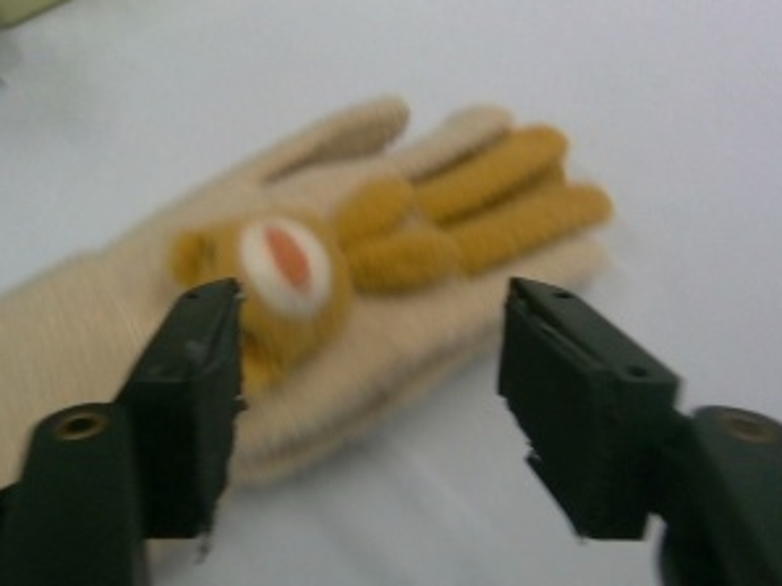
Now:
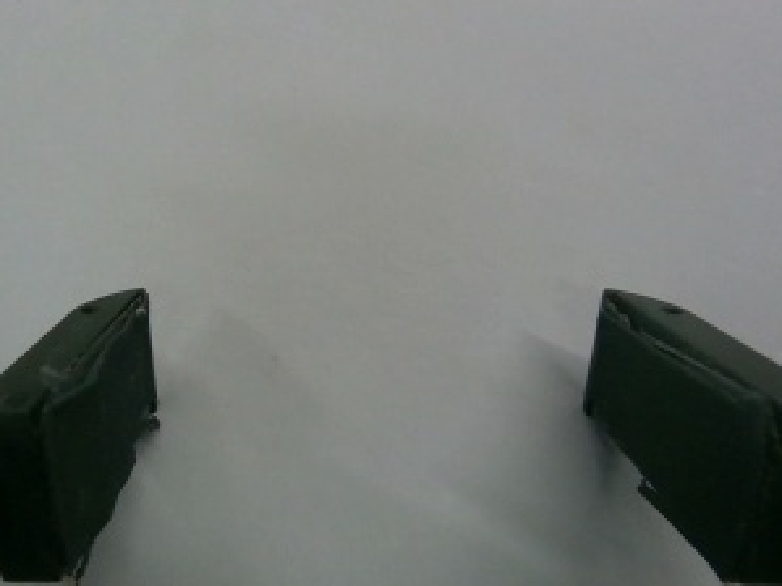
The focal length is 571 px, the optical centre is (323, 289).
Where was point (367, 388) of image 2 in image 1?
out of view
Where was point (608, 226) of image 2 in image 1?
out of view
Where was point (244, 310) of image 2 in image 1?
out of view
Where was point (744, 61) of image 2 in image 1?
out of view
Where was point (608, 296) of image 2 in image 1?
on the gripper
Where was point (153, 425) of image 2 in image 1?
on the gripper
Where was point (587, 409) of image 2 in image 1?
on the gripper
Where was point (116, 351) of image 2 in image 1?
on the gripper
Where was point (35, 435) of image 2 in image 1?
on the gripper
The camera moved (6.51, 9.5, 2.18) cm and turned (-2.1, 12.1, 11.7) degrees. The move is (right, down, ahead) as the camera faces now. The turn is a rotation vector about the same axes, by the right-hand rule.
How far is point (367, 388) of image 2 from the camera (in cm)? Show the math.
Same point in image 1: out of view, so can't triangulate
Depth by eye ~ 11.0 cm
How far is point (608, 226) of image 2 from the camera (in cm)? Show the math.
Same point in image 1: out of view, so can't triangulate
Depth by eye ~ 13.0 cm
